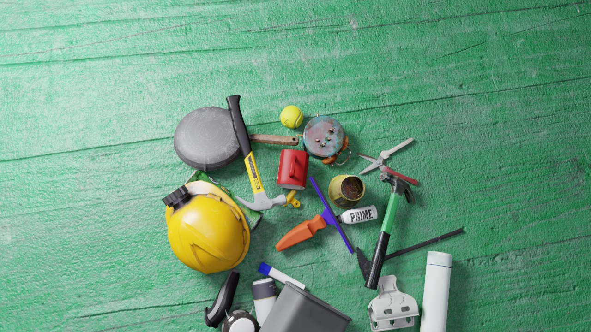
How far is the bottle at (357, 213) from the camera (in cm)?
119.6
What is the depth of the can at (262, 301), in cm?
111.5
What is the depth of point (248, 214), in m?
1.111
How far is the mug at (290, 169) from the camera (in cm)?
116.4
